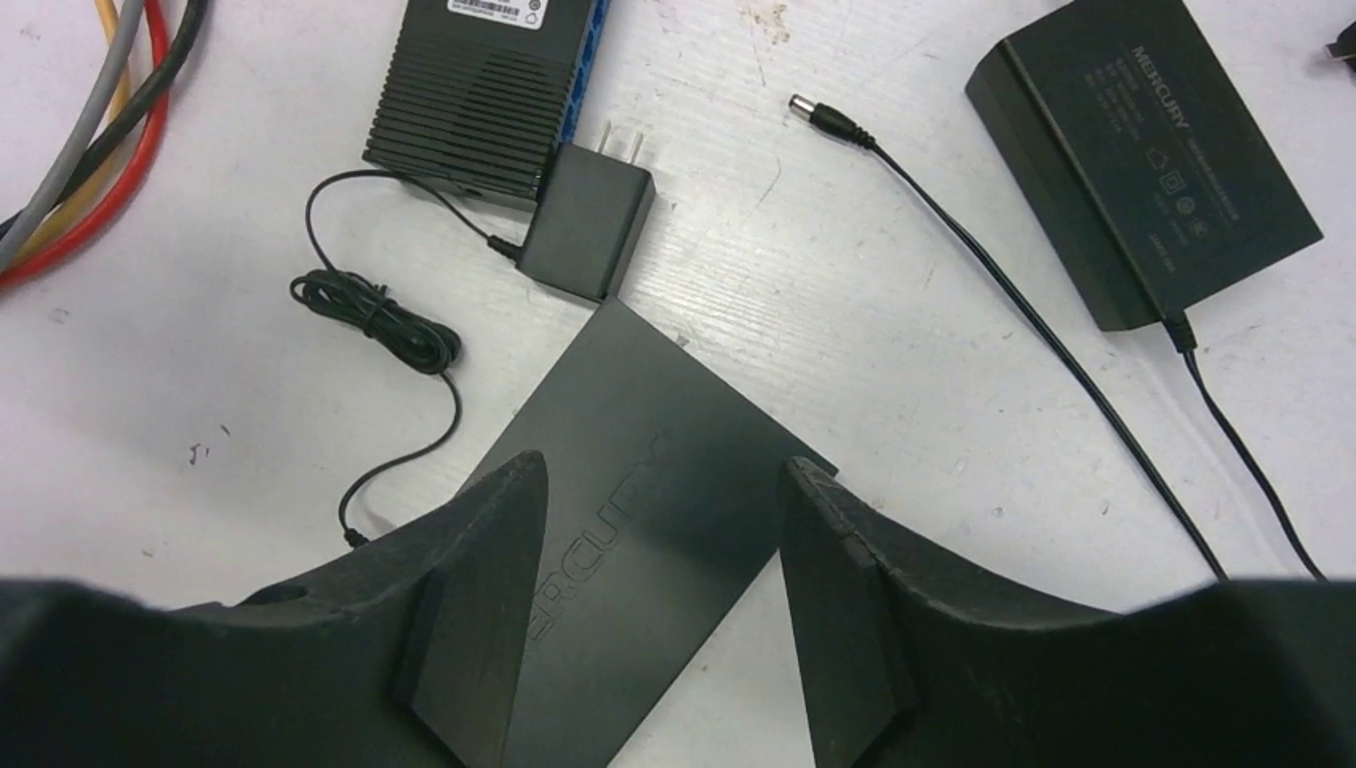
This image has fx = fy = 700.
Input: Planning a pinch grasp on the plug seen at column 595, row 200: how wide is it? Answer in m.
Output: 0.037 metres
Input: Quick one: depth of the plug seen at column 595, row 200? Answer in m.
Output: 0.242 metres
